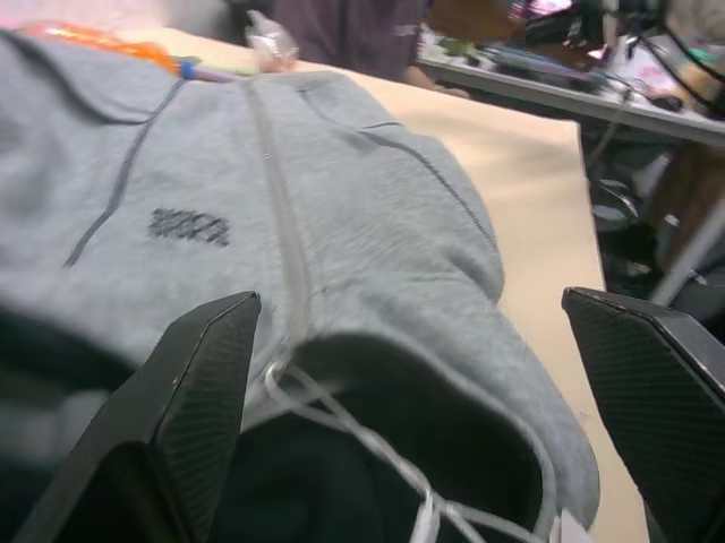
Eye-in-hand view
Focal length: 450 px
**What is the range offset of the point at column 445, row 265 behind the point at column 380, row 347?
(a) 4.7 centimetres
(b) 7.8 centimetres**
(b)

**how far away is the point at column 324, row 87 from the camera in this shot
(a) 93.8 centimetres
(b) 43.3 centimetres**
(b)

**Need to know the nearer one: the point at column 433, row 263 or the point at column 392, row 390.
(a) the point at column 433, row 263
(b) the point at column 392, row 390**
(b)

**If I'm looking through this camera, how far away is the point at column 538, row 427?
(a) 26.6 centimetres
(b) 5.6 centimetres
(c) 12.2 centimetres**
(c)

